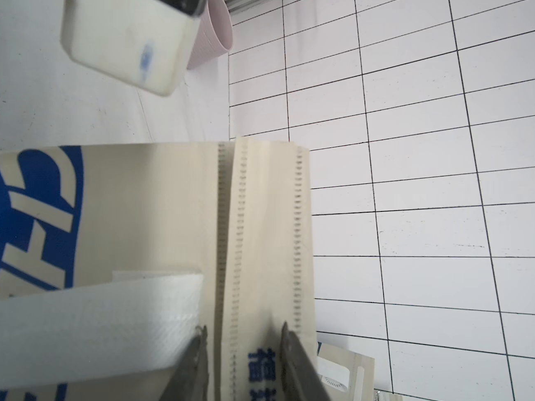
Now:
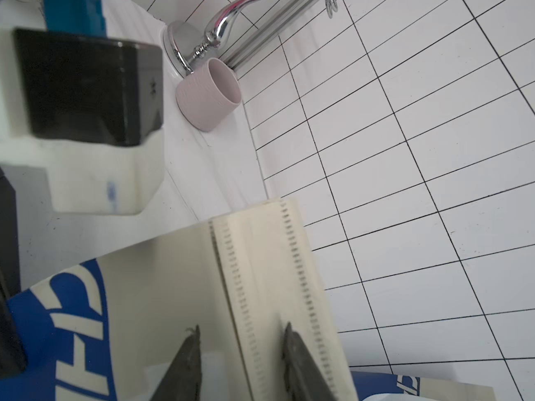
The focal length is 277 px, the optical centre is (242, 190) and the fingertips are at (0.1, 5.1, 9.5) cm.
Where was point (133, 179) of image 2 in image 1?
[175, 53]
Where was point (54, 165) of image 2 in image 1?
out of view
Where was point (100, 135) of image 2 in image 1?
out of view
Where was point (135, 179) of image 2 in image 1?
[177, 54]
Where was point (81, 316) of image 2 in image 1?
[47, 203]
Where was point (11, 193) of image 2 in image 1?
out of view
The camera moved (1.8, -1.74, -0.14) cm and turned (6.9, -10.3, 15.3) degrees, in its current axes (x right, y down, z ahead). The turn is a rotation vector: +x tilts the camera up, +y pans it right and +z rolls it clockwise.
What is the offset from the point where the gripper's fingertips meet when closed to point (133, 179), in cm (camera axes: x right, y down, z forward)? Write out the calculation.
Same point in image 1: (175, 53)
Lens distortion: small, but non-square pixels can throw off triangulation
Depth ≈ 8.3 cm
Right of the camera = (x − centre x) × depth ÷ focal length = (133 − 242) × 8.3 ÷ 277 = -3.3 cm
Down from the camera = (y − centre y) × depth ÷ focal length = (179 − 190) × 8.3 ÷ 277 = -0.3 cm
Offset = (right, down, depth) − fingertips = (-3.3, -0.3, 8.3) − (0.1, 5.1, 9.5) = (-3.4, -5.4, -1.2) cm
Between the fingers? no
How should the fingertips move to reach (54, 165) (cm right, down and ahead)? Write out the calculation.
Same point in image 1: out of view, so can't triangulate
Depth ≈ 8.1 cm
Right of the camera = (x − centre x) × depth ÷ focal length = (54 − 242) × 8.1 ÷ 277 = -5.5 cm
Down from the camera = (y − centre y) × depth ÷ focal length = (165 − 190) × 8.1 ÷ 277 = -0.7 cm
Offset = (right, down, depth) − fingertips = (-5.5, -0.7, 8.1) − (0.1, 5.1, 9.5) = (-5.6, -5.8, -1.4) cm
Between the fingers? no
